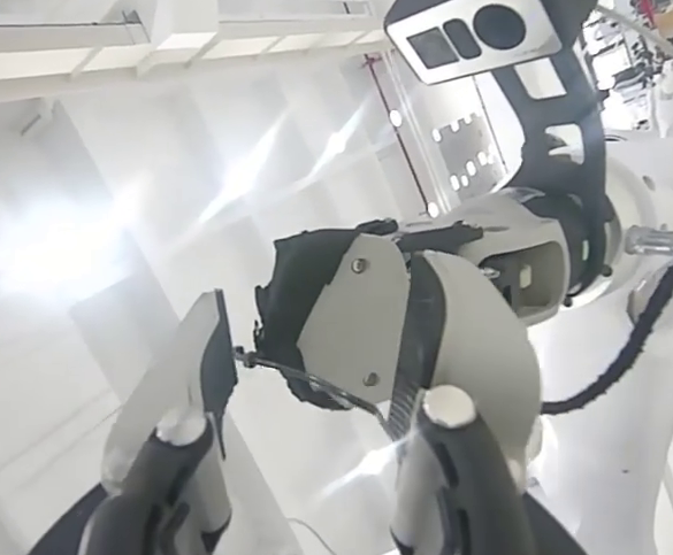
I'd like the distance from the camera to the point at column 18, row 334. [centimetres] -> About 430.2 centimetres.
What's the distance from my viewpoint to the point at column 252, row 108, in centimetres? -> About 634.0 centimetres.
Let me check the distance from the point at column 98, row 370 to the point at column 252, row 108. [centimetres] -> About 359.4 centimetres.
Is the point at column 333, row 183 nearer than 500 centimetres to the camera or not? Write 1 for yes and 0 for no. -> 0
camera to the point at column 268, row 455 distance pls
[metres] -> About 4.879 metres.
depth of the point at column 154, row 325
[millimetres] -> About 5276 millimetres.
